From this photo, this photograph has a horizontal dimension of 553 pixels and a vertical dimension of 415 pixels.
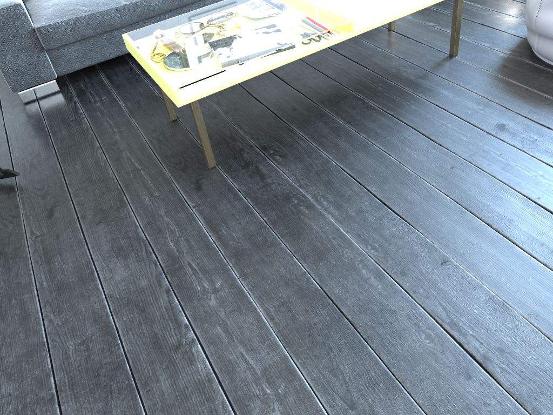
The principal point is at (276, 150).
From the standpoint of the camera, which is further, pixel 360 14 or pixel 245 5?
pixel 245 5

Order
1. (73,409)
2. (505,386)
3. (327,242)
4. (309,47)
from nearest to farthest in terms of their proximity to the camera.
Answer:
(505,386), (73,409), (327,242), (309,47)

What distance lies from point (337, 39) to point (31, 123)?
4.98 feet

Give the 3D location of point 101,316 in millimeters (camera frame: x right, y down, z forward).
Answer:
(-485, 461, 1321)

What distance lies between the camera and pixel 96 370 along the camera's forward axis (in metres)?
1.20

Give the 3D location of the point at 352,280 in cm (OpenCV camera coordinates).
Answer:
(21, 35, 130)

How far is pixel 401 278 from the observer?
1282 mm

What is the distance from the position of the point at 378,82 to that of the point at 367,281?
1071 mm

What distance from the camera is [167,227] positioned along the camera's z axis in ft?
5.15

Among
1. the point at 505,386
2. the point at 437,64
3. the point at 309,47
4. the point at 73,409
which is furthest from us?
the point at 437,64

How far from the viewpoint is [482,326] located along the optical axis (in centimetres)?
114

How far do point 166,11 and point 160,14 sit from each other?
4cm

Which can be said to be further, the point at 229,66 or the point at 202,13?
the point at 202,13

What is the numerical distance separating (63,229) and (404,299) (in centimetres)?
114

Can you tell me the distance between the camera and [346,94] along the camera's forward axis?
2068mm

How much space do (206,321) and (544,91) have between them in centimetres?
156

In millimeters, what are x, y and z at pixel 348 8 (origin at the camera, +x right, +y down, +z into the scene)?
(1608, -3174, 10607)

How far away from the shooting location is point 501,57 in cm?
213

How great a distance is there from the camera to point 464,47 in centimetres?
225

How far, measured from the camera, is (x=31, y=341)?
1.29 meters

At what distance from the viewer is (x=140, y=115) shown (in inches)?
85.7

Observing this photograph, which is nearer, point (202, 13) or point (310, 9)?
point (310, 9)

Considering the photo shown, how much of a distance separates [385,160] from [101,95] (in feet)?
4.85
